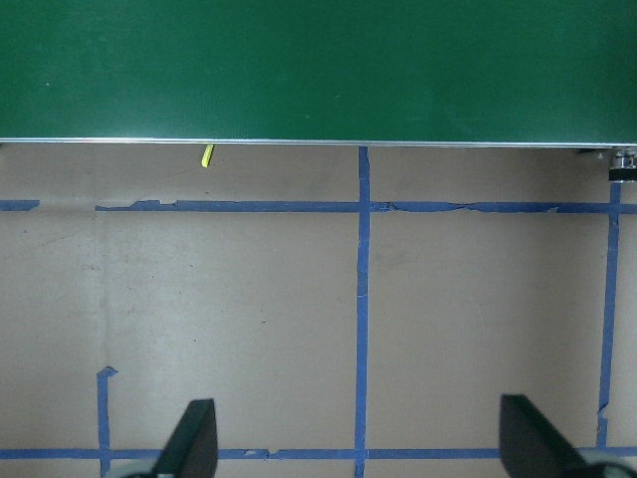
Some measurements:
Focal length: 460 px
From the camera's viewpoint, the closer of the green conveyor located at 319,68 and the spot at pixel 299,286 is the green conveyor located at 319,68.
From the camera's viewpoint, the closer of the spot at pixel 393,44 and the spot at pixel 348,384 is the spot at pixel 393,44.
Judging by eye, the spot at pixel 609,294 is 0.45 metres from the camera.
